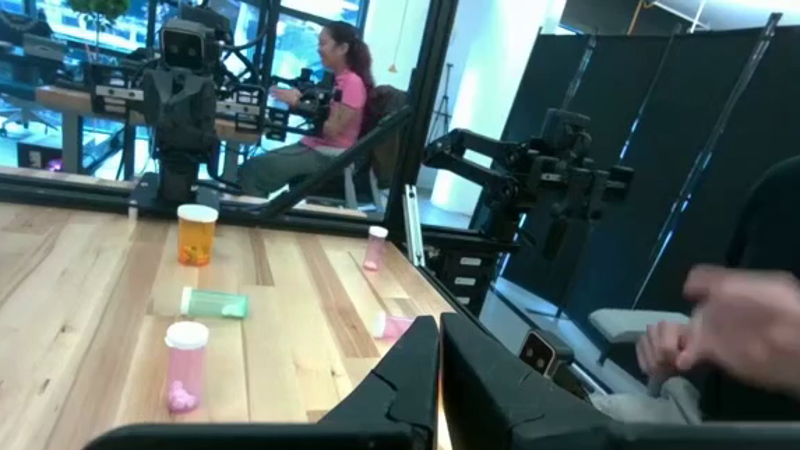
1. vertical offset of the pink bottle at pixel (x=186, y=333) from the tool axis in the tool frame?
It's 10.3 cm down.
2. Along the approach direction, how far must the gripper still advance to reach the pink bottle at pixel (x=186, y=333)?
I'd say 18.1 cm.
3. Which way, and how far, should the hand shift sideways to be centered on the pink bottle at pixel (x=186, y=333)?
15.7 cm left, more or less.
